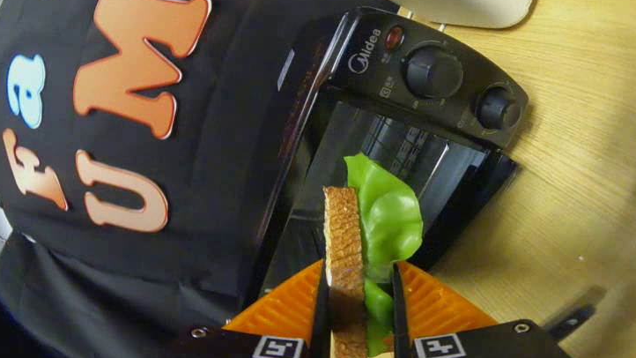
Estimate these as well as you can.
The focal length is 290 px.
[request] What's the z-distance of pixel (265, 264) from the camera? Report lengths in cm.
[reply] 21.1 centimetres
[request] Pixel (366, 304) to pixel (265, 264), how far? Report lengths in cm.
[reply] 11.2 centimetres
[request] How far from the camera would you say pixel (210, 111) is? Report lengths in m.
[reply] 0.586 metres
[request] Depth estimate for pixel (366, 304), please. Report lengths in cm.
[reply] 11.7 centimetres
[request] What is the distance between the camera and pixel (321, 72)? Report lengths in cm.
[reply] 14.5 centimetres
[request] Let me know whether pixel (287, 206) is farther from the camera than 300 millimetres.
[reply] No
